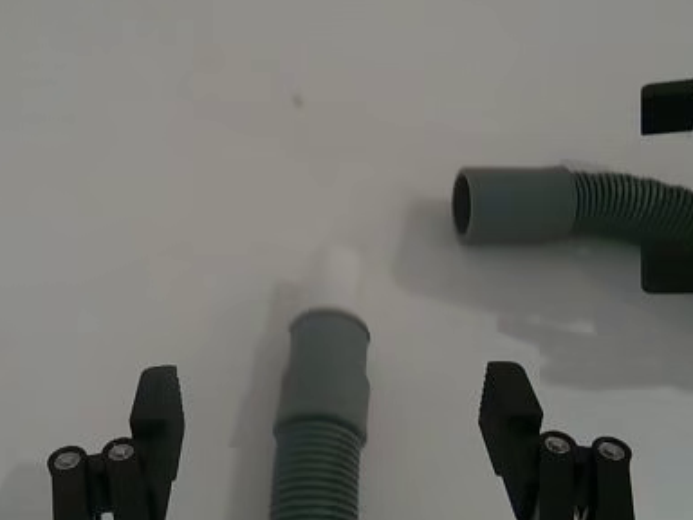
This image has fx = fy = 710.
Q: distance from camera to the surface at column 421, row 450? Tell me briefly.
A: Around 21.5 centimeters.
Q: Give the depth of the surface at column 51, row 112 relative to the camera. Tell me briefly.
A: 26.7 centimeters from the camera.
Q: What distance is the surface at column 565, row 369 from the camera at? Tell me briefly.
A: It's roughly 25.2 centimeters from the lens.
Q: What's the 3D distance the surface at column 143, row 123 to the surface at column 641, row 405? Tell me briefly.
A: Looks like 21.1 centimeters.
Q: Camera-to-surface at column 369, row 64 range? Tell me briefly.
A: 34.5 centimeters.
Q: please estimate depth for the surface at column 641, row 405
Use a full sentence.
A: The camera is 25.0 centimeters from the surface at column 641, row 405.
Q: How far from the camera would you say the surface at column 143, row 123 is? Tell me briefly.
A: 27.6 centimeters from the camera.
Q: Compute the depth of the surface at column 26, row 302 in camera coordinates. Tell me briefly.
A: Its depth is about 21.0 centimeters.
